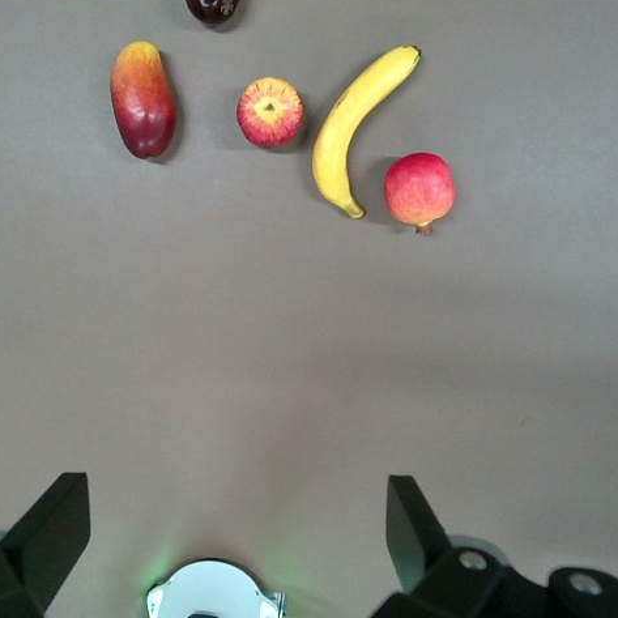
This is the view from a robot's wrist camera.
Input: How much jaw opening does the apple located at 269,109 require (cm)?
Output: 7.0 cm.
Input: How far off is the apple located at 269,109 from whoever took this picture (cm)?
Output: 52.7 cm.
